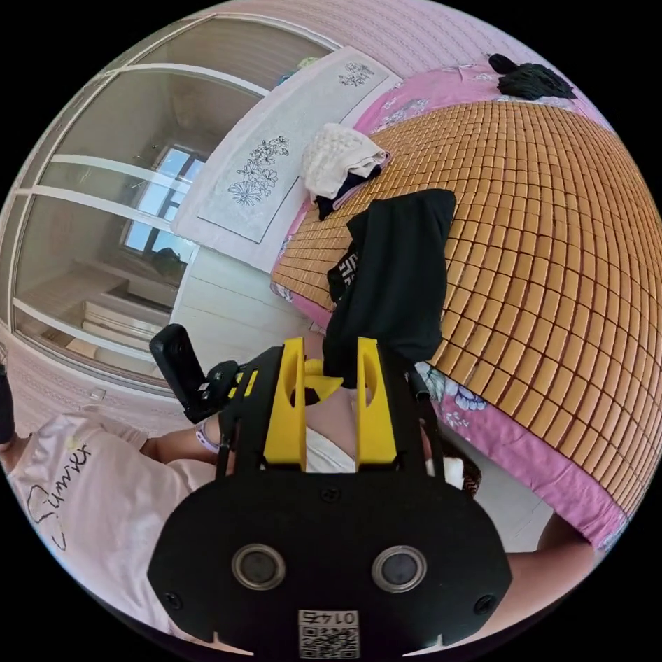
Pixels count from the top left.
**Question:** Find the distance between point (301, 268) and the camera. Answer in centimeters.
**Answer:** 59.9 centimetres

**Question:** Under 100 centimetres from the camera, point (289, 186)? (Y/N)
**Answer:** Y

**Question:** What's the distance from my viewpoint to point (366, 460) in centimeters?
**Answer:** 5.6 centimetres

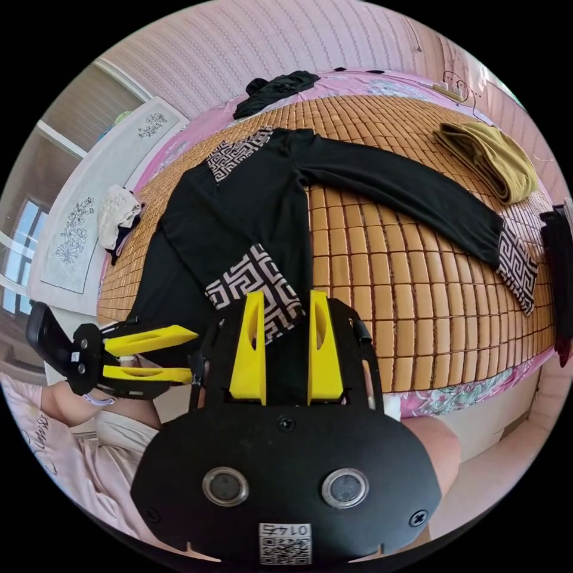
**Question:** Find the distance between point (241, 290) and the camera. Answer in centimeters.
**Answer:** 21.2 centimetres

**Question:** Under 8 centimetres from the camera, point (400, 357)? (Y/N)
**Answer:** N

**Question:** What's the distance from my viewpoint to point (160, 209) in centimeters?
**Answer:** 40.1 centimetres

